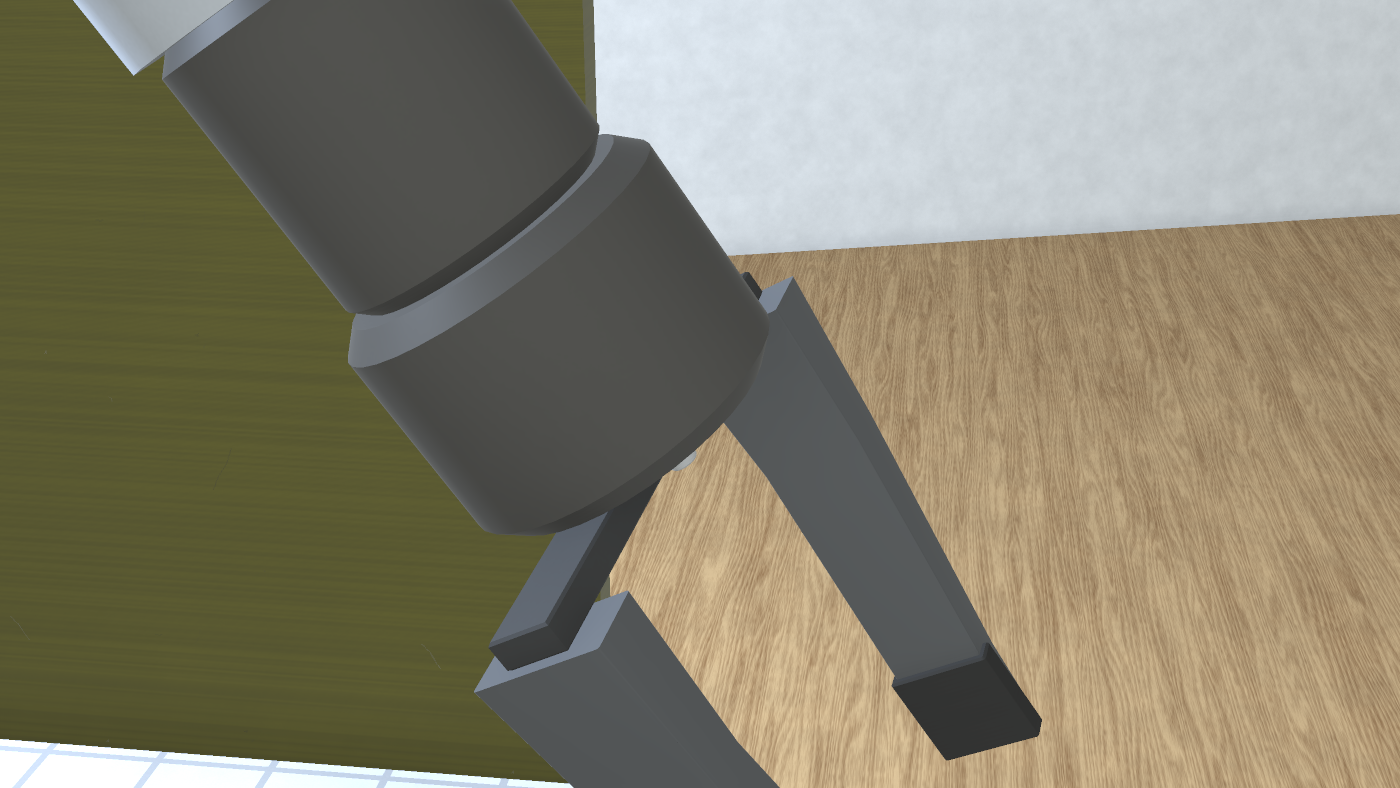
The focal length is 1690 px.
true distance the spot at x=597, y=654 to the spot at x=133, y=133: 469 mm
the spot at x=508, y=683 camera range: 261 mm
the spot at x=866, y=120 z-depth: 3636 mm
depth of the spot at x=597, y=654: 252 mm
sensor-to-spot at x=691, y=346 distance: 271 mm
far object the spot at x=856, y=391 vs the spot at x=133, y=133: the spot at x=133, y=133
